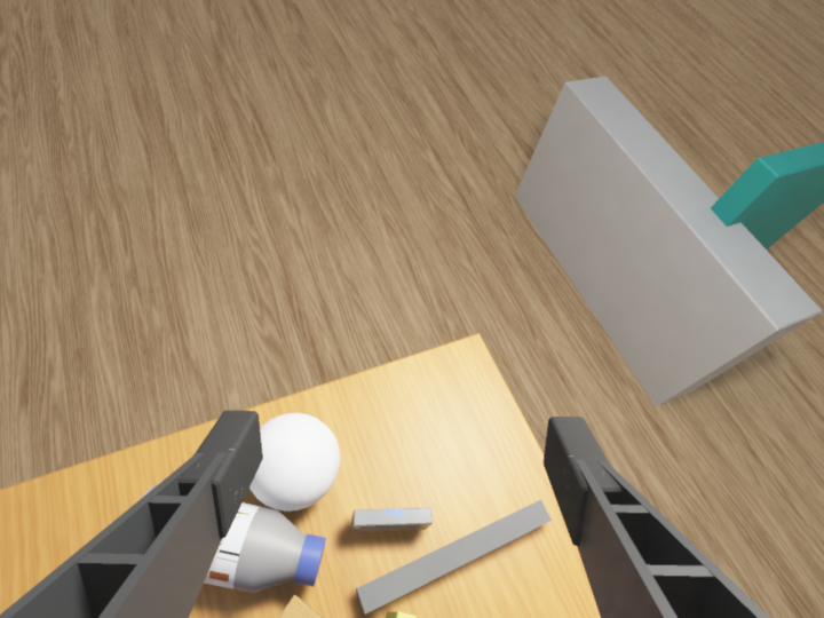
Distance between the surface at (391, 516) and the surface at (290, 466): 8.2 centimetres
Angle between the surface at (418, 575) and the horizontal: 0 degrees
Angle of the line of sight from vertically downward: 32 degrees
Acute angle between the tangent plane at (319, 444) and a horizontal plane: 38 degrees
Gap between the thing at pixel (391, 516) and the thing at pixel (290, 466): 2.2 centimetres
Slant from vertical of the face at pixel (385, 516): 90 degrees
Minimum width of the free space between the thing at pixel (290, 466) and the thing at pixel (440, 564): 6.2 centimetres
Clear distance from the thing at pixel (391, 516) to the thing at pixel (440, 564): 1.6 centimetres
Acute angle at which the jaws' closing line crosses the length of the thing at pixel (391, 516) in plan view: 4 degrees
